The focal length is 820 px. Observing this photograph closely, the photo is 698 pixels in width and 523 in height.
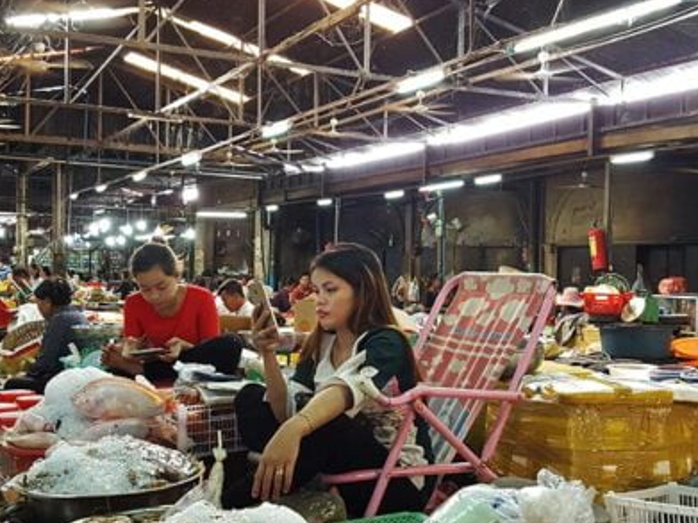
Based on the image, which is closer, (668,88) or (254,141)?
(668,88)

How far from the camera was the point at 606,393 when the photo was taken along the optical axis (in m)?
3.47

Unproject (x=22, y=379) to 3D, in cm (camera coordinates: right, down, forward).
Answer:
(-192, 69, 489)

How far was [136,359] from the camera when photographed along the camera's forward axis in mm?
4467

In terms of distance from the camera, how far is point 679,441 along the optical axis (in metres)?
3.65

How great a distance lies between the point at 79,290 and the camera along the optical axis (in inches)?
535

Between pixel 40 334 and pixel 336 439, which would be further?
pixel 40 334

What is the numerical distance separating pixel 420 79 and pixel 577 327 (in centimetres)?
340

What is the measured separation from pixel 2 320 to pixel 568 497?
7.96 m

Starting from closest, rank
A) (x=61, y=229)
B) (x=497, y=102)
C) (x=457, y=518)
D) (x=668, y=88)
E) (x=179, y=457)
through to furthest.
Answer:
(x=457, y=518) < (x=179, y=457) < (x=668, y=88) < (x=497, y=102) < (x=61, y=229)

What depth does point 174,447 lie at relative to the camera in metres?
3.24

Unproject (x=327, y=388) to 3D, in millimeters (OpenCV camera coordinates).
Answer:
(-70, 424, 2740)

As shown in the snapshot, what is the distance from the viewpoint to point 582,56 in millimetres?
11152

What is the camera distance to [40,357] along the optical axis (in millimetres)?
5075

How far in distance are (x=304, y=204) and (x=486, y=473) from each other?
2049 centimetres

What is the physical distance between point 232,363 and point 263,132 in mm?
9472

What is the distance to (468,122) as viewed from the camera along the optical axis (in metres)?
14.1

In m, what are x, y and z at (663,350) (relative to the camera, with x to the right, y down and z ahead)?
(3.35, 0.95, 8.58)

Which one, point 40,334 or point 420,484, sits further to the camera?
point 40,334

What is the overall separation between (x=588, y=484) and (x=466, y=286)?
1.19m

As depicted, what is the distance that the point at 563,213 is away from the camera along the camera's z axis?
16.3 metres

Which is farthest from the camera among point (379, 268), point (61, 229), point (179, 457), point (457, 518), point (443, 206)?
point (61, 229)

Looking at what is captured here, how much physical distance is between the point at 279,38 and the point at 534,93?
4.21m
